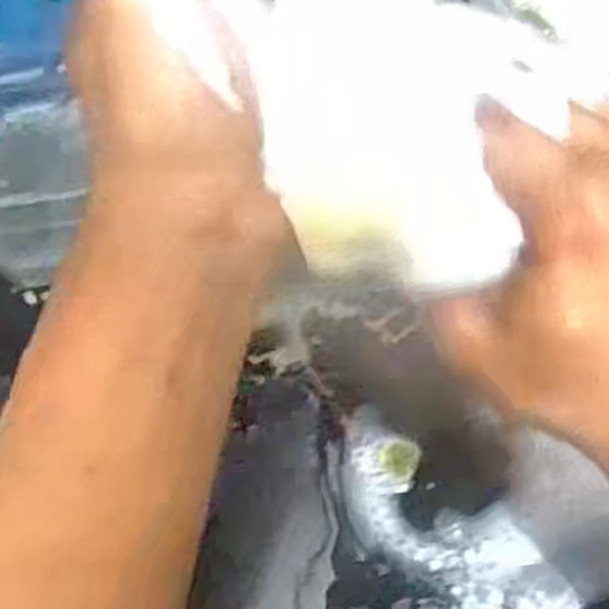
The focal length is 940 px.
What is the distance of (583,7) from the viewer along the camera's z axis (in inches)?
23.06

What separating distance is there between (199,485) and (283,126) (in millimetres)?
109

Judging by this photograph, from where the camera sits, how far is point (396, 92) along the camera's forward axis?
0.26 m

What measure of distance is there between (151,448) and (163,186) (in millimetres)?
74

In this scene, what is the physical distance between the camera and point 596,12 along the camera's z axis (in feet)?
1.91

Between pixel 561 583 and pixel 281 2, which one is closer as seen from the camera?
pixel 281 2

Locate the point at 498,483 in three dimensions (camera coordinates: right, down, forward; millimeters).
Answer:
(84, 77, 409)

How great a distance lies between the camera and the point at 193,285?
253 millimetres

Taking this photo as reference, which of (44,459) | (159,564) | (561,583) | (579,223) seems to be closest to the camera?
(579,223)

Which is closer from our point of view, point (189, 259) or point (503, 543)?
point (189, 259)

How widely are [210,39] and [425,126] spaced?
6.3cm

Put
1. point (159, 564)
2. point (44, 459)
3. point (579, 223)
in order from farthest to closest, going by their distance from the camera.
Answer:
point (159, 564) > point (44, 459) > point (579, 223)

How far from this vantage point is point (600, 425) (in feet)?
0.82

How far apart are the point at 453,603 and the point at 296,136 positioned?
23.3 cm

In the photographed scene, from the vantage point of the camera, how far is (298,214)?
0.26 meters

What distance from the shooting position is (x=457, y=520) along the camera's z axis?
40.8 cm

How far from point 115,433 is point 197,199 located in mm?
67

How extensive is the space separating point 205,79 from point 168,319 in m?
0.06

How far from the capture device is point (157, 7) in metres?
0.23

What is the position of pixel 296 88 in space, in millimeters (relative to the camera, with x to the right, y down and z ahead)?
(-2, -59, 254)

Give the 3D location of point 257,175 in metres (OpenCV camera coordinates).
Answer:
(-0.012, -0.034, 0.250)

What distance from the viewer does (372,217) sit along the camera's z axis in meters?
0.26

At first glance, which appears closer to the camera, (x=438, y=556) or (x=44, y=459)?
(x=44, y=459)
